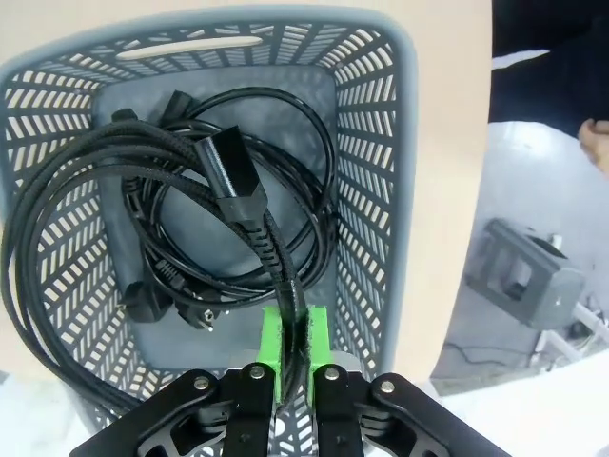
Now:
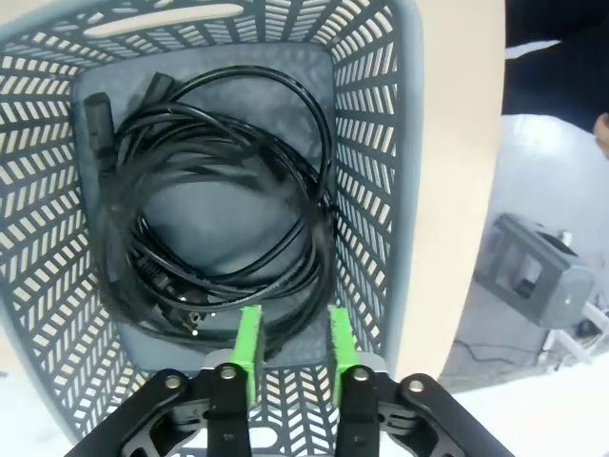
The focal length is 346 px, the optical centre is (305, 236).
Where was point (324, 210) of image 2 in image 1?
[327, 217]
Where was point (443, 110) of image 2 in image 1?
[434, 126]
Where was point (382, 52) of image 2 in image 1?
[382, 82]
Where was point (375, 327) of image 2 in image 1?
[376, 319]
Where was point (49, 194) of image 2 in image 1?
[74, 202]
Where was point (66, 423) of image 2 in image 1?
[87, 416]
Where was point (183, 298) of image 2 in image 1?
[199, 298]
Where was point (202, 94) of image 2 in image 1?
[218, 112]
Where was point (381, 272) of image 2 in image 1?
[380, 270]
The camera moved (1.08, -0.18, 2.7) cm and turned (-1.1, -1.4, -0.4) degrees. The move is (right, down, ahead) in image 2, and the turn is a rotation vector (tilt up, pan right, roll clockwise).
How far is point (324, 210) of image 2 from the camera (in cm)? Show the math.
In image 1: (327, 217)
Lens distortion: small
Corrected for the turn = (327, 217) rotated by (1.1, 1.4, 0.4) degrees = (336, 210)
Disparity in x = 336 - 324 = 12 px
Pixels from centre = 336 - 305 = 31 px
Depth = (focal length * move right - pixels from centre * move ahead) / disparity = (346 * 1.08 - 31 * 2.7) / 12 = (373.68 - 83.7) / 12 = 289.98 / 12 = 24.2 cm
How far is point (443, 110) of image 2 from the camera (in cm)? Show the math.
In image 1: (434, 126)
Lens distortion: too large to triangulate
Depth: about 24.5 cm
